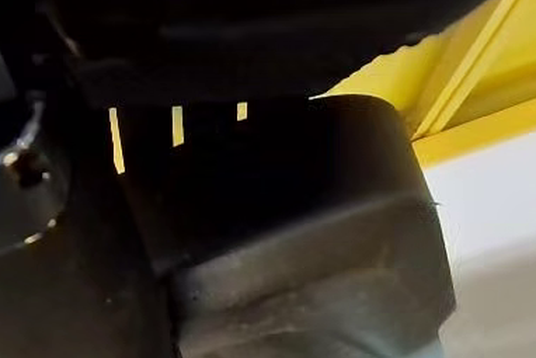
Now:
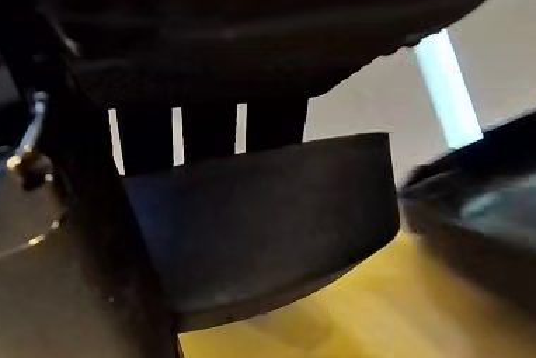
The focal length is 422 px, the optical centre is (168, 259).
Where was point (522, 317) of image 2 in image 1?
out of view
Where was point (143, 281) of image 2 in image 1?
on the gripper
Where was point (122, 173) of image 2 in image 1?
on the gripper
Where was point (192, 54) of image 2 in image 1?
on the gripper
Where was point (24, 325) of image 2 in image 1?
on the gripper
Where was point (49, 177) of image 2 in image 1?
on the gripper
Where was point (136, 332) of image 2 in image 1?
on the gripper
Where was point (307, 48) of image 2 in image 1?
on the gripper
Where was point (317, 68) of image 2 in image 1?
on the gripper
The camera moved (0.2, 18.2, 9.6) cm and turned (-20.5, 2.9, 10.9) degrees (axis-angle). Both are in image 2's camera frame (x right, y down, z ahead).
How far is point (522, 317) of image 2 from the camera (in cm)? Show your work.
Same point in image 1: out of view, so can't triangulate
Estimated depth ≈ 13.7 cm
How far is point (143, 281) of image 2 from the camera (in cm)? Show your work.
Same point in image 1: it moves with the camera, so can't triangulate
Estimated depth ≈ 7.0 cm
